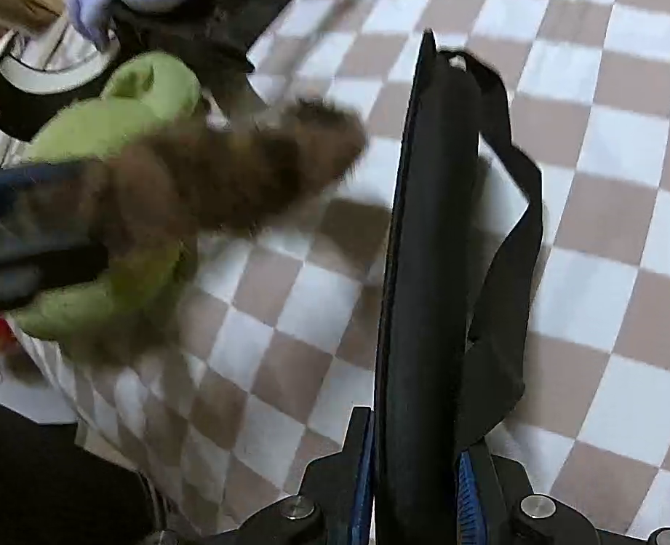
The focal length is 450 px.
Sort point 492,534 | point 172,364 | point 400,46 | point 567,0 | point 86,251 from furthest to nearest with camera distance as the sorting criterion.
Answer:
point 172,364 > point 400,46 > point 567,0 > point 86,251 > point 492,534

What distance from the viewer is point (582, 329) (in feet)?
0.49

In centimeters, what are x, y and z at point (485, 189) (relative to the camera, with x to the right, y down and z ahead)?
(6.4, -3.7, 18.5)

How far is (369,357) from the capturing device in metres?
0.19

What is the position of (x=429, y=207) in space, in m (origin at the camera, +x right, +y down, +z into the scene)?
(0.024, -0.017, 0.115)

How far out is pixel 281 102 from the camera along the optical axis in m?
0.27

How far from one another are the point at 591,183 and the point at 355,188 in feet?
0.37

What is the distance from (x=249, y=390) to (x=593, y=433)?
0.16m

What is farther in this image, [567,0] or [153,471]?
[153,471]

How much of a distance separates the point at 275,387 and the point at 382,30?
8.41 inches

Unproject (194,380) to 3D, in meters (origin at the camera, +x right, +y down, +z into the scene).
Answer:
(-0.084, 0.061, 0.249)

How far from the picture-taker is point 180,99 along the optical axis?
0.29 meters

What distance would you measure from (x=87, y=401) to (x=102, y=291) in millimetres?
143

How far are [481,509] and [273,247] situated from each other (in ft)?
0.61

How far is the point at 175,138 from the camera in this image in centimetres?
11.1

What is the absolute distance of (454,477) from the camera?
9.2 centimetres

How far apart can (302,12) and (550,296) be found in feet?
0.89

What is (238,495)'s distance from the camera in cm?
21.5

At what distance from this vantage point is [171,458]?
0.25m

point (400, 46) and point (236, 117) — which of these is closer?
point (400, 46)

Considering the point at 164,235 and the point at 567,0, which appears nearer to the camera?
the point at 164,235

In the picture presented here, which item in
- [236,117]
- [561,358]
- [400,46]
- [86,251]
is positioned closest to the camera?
[86,251]

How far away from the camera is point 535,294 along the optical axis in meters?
0.16
